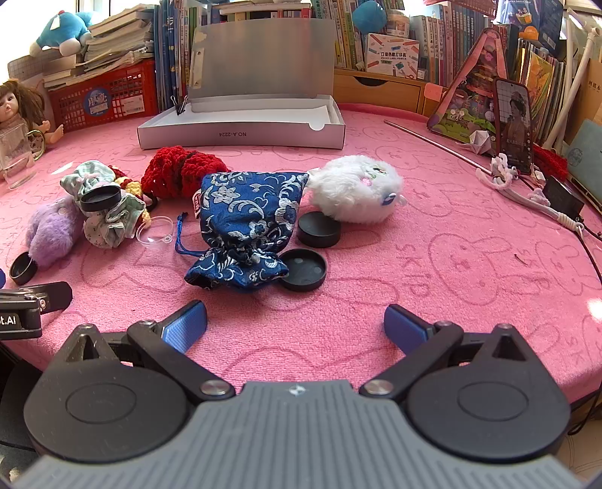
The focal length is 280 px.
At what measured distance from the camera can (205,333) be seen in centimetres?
14.2

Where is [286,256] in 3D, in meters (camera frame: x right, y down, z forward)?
(-0.007, 0.011, 0.184)

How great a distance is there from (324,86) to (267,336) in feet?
1.695

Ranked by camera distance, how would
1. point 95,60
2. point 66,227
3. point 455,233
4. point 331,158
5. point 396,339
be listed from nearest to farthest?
1. point 396,339
2. point 66,227
3. point 455,233
4. point 331,158
5. point 95,60

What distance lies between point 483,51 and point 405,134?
0.762ft

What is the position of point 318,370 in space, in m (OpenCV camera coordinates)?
(0.011, 0.065, 0.128)

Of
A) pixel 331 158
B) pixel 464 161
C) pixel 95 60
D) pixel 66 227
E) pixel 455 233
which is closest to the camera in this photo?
pixel 66 227

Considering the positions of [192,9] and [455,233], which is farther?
[192,9]

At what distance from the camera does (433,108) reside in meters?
0.528

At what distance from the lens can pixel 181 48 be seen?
1.586ft

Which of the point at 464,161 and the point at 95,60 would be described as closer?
the point at 464,161

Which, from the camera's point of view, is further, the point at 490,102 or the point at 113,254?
the point at 490,102

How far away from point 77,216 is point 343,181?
0.219 m

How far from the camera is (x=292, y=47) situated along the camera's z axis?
0.483 metres

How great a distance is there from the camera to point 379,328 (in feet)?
0.485

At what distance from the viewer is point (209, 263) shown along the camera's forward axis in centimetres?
15.3

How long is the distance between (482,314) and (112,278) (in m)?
0.255

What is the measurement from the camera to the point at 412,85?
1.690 ft

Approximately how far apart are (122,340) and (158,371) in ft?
0.084

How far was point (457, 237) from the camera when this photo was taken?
0.215 m

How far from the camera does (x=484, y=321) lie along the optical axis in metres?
0.146

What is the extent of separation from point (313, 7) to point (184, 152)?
0.507 metres

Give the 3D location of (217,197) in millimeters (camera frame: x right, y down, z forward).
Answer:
(-52, -27, 177)
